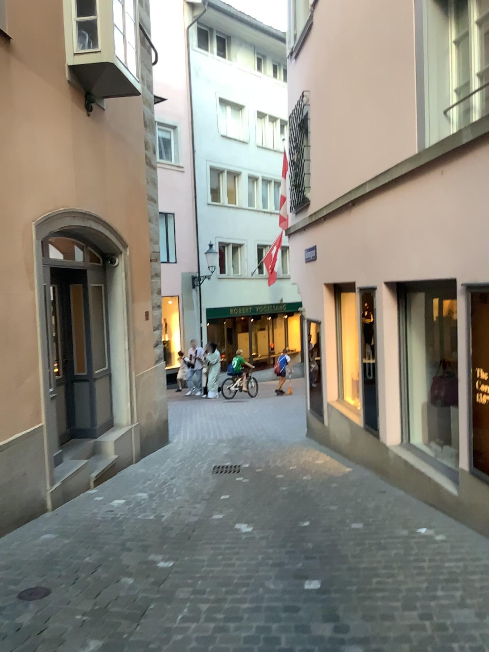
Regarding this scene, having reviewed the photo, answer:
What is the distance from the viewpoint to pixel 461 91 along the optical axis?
4.30m

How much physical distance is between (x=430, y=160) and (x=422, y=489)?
2854mm

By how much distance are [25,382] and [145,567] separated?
6.40 feet

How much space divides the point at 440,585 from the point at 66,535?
277cm

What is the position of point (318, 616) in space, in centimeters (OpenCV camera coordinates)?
(39, 155, 283)

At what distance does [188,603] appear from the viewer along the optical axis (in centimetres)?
303

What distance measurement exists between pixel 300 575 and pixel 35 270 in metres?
3.28

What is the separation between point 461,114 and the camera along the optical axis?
4273 millimetres

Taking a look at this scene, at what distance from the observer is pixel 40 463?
4.72 meters

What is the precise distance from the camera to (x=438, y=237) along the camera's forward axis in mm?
4391

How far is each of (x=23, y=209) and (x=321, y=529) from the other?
3646 millimetres

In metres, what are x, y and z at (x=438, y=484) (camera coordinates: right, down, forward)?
(1.71, 1.45, 4.77)

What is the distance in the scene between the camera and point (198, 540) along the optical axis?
4.09 m

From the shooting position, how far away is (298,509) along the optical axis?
474 centimetres

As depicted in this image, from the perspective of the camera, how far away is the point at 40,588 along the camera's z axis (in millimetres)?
3260

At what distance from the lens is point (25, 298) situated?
181 inches

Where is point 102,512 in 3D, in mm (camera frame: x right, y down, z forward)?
(-1260, 1719, 4836)
